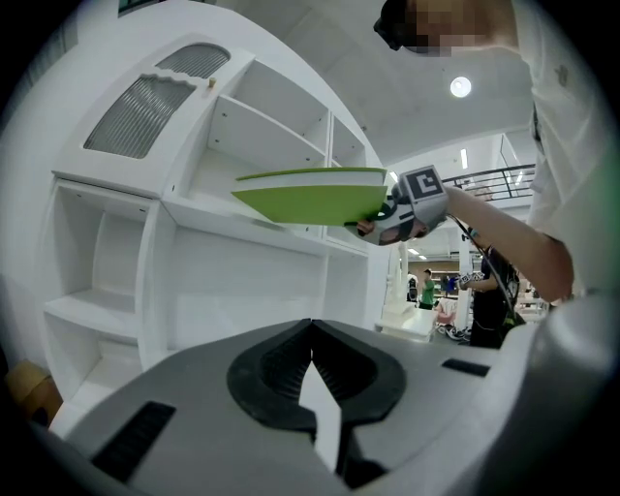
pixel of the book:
310,195
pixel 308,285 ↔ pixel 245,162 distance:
63.0 centimeters.
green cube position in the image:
No green cube in this image.
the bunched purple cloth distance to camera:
No bunched purple cloth in this image.
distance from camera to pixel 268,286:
58.5 centimeters.
